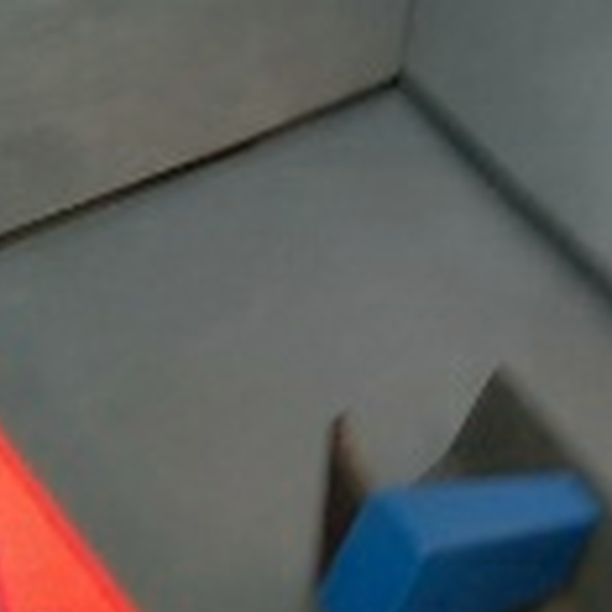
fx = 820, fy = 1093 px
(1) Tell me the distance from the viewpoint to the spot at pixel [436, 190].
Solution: It's about 507 mm away.
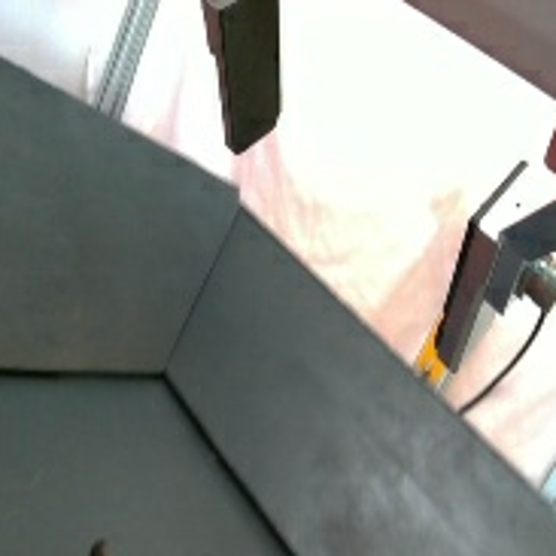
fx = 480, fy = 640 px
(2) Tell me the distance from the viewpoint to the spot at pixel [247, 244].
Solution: It's about 634 mm away.
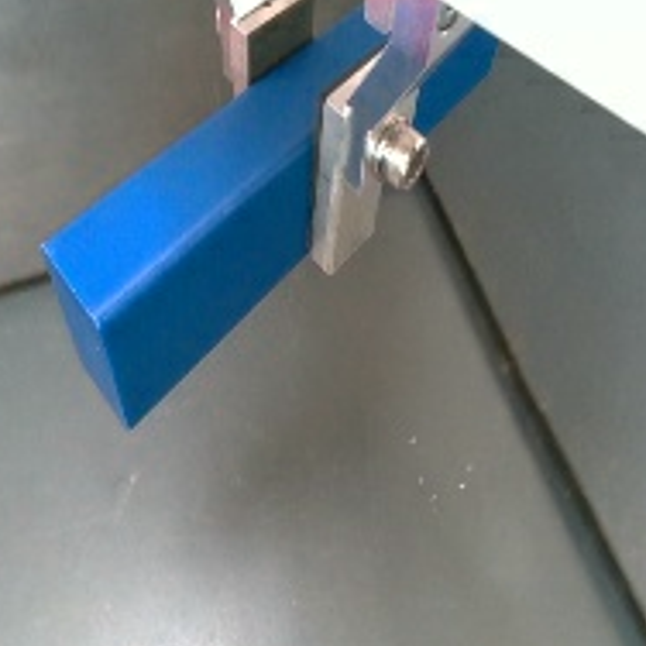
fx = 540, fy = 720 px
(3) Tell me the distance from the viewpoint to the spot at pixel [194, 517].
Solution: It's about 218 mm away.
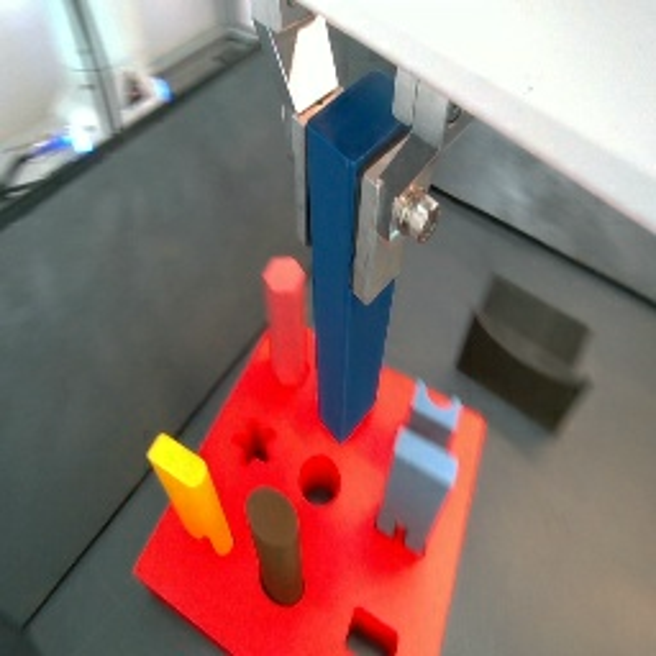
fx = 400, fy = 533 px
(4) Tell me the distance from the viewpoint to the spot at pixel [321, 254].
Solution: It's about 154 mm away.
